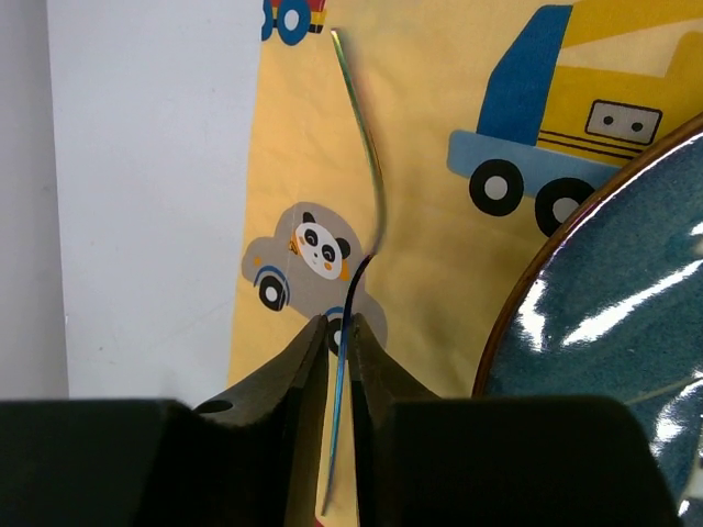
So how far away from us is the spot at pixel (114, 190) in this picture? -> The depth at the spot at pixel (114, 190) is 29.1 cm.
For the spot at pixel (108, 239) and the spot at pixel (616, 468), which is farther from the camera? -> Given the spot at pixel (108, 239) and the spot at pixel (616, 468), the farther one from the lens is the spot at pixel (108, 239).
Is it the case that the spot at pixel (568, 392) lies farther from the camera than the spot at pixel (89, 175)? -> no
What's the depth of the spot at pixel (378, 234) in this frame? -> The depth of the spot at pixel (378, 234) is 16.8 cm.
